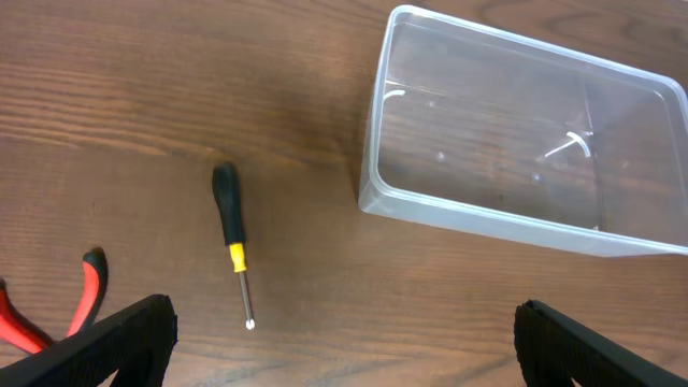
- need distance point (483, 180) to point (406, 361)
I need it in mm. Tell me briefly.
- About 207 mm apart.
- need distance point (477, 216) to point (73, 105)
I need it in mm. Tell me briefly.
- About 383 mm apart.
- need distance point (598, 287) to point (126, 292)
I need it in mm. Tell me briefly.
- About 469 mm apart.
